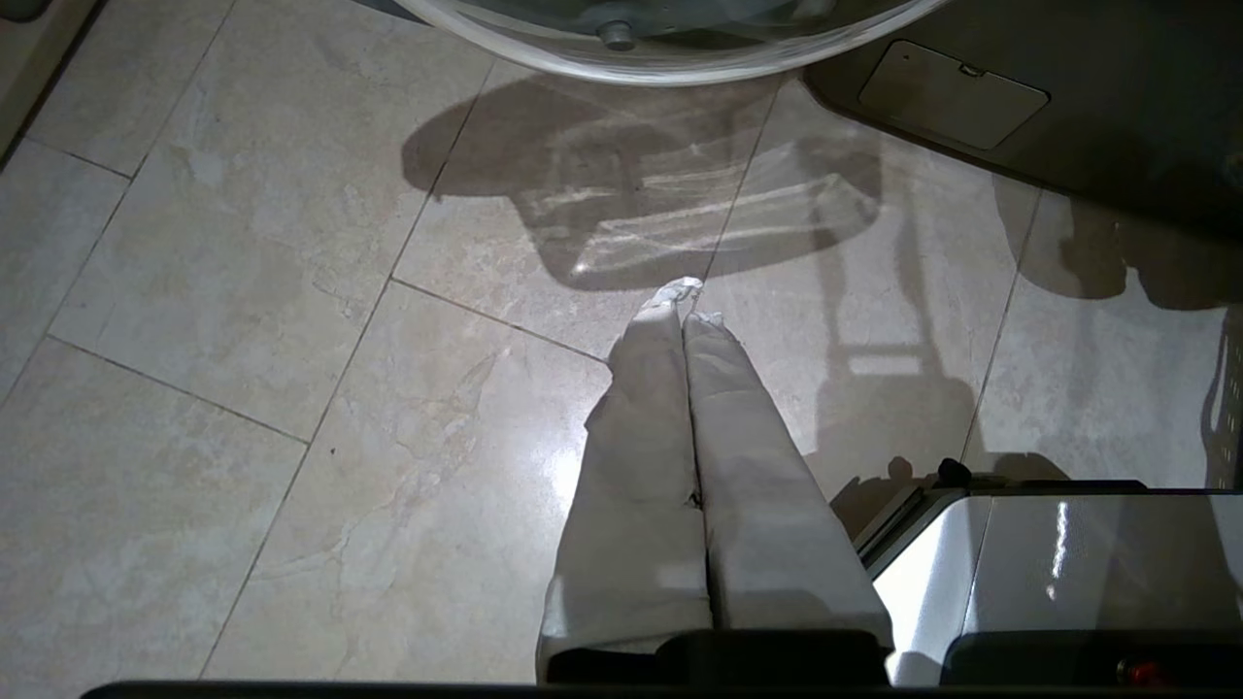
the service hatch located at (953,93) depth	65.2 cm
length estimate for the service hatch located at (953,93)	16.2 cm
